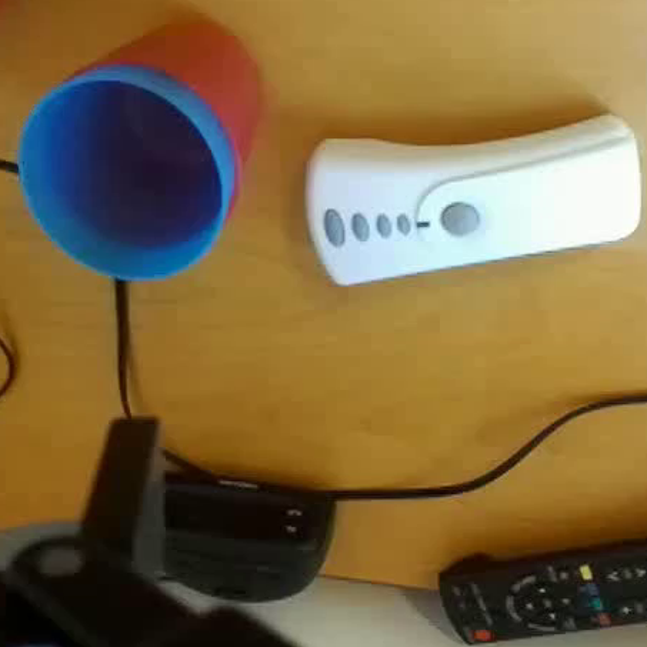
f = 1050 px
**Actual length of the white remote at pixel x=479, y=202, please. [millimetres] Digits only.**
130

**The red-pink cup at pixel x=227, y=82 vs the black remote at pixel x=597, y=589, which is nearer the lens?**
red-pink cup

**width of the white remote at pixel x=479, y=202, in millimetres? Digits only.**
47

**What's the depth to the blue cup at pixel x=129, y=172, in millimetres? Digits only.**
427

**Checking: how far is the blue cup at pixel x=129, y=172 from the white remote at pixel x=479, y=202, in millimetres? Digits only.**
140

